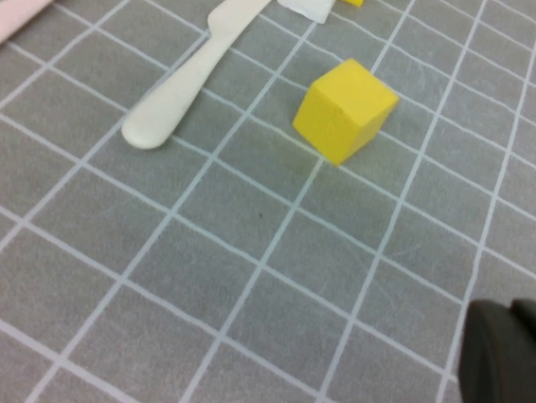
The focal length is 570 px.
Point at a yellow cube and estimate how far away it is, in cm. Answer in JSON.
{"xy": [346, 108], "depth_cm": 28.9}
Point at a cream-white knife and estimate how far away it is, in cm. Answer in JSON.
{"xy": [156, 116], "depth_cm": 28.5}
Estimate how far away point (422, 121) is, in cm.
35.2
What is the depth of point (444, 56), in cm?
39.4
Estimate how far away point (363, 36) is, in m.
0.382
